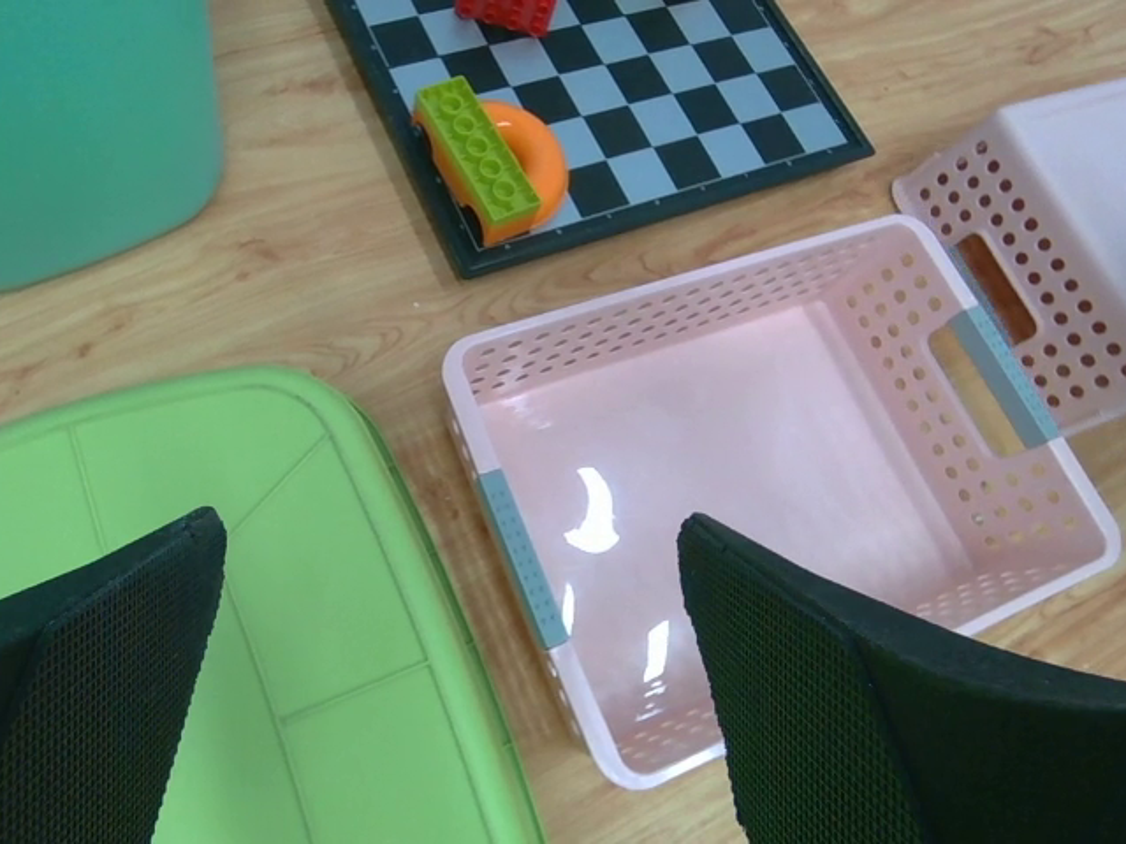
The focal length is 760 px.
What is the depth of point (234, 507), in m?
0.32
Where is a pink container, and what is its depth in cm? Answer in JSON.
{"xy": [736, 394], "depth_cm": 46.3}
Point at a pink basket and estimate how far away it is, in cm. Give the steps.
Pixel: (1056, 183)
Opposite edges: (1031, 100), (1106, 418)
Span in pixels = √((1106 − 1031)² + (418 − 100)²) = 327 px
Actual span ≈ 19.6 cm
Depth = focal length × actual span / span in pixels = 760 × 19.6 / 327 = 45.6 cm
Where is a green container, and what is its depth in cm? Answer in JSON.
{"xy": [0, 122], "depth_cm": 30.4}
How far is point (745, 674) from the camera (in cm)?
11.6
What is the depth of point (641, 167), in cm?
48.6
